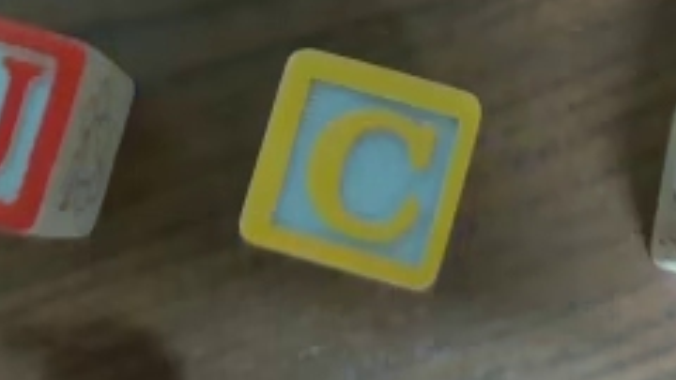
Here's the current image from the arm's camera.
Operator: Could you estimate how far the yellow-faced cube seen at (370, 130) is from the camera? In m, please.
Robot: 0.134 m
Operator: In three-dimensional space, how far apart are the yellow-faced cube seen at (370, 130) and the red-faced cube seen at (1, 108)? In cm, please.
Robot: 5.5 cm
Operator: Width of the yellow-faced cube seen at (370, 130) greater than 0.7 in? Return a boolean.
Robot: true
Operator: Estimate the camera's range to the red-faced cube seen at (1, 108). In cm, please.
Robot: 13.7 cm
